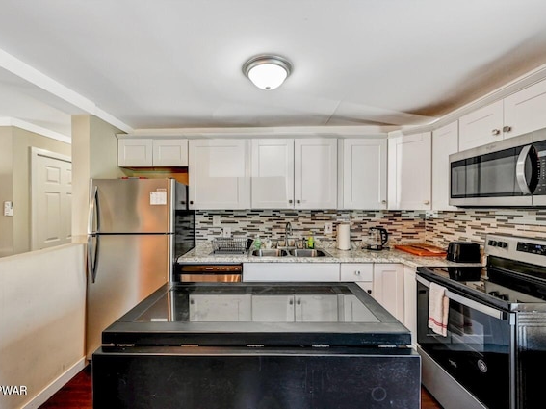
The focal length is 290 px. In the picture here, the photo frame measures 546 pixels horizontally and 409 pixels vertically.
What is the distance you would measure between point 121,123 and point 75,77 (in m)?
1.05

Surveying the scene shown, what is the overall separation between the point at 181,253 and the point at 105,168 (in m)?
1.11

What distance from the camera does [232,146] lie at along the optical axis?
3021 mm

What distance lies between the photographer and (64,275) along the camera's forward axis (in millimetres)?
2203

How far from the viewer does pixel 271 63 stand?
5.69 feet

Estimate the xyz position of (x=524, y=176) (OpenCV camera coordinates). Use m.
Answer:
(1.32, -0.15, 1.60)

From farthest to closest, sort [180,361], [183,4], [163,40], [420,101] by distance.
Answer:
[420,101] > [163,40] > [183,4] > [180,361]

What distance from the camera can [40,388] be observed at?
1978 millimetres

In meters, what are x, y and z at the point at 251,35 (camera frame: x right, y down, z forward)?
(-0.11, -0.87, 1.50)

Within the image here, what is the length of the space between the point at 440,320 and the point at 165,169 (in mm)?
2938

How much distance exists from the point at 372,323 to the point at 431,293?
4.27 feet

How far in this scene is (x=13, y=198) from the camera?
2.99 m

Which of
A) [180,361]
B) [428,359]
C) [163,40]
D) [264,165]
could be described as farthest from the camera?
[264,165]

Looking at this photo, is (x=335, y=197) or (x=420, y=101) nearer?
(x=420, y=101)

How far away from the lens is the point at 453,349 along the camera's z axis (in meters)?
1.84

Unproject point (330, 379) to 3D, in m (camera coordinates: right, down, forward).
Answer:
(0.16, 0.49, 0.83)

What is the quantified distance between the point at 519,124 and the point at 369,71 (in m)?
0.94

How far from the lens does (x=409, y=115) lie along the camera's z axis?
2.82 meters

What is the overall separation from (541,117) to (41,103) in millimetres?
3576

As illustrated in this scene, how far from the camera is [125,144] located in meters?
3.04

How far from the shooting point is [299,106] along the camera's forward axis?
255cm

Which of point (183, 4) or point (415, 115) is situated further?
point (415, 115)
